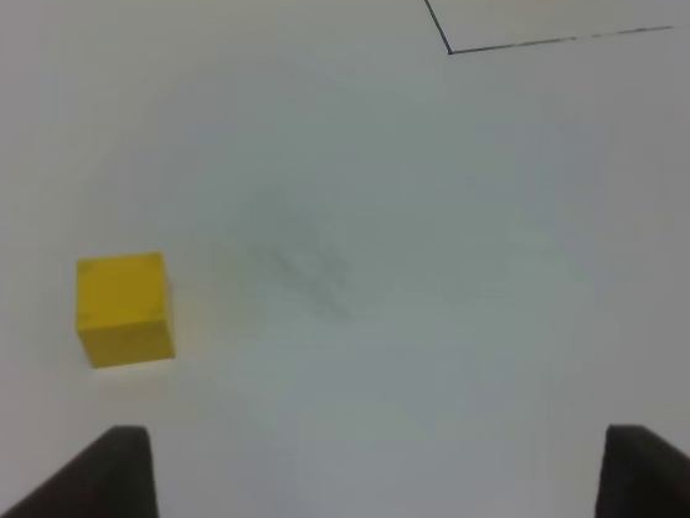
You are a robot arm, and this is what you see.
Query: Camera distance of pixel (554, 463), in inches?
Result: approx. 14.2 in
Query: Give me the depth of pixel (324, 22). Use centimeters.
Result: approx. 53.3 cm
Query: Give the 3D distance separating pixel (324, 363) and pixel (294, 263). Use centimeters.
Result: approx. 6.3 cm
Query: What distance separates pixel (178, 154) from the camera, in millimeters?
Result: approx. 460 mm
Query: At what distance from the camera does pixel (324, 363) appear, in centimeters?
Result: approx. 38.5 cm
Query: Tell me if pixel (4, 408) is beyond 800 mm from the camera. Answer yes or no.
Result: no
